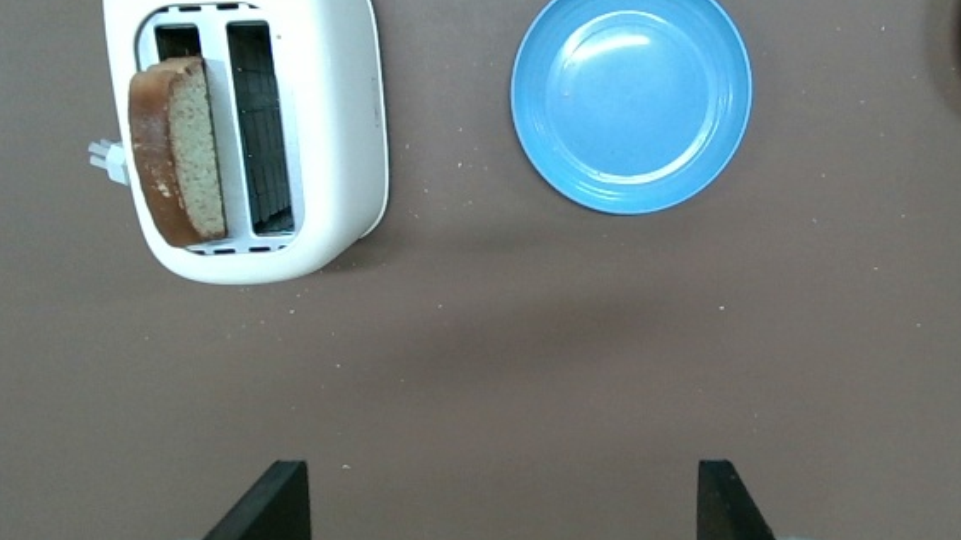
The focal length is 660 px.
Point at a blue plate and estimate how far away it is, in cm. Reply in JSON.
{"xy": [631, 77], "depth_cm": 55.5}
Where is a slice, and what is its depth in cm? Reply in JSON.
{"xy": [176, 162], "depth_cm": 34.9}
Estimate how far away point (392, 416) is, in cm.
61.0
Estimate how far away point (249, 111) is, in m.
0.42
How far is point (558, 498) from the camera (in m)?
0.64
